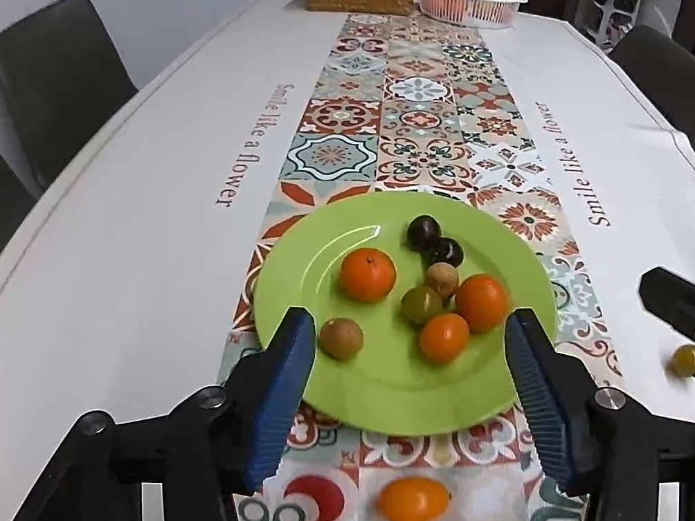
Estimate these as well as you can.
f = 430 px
[request] Of the two, the green plate and the orange fruit located at x=366, y=277, which is closest to the camera?
A) the orange fruit
B) the green plate
[reply] B)
[request] What would you say the width of the orange fruit located at x=366, y=277 is?
A) 4cm
B) 2cm
[reply] A)
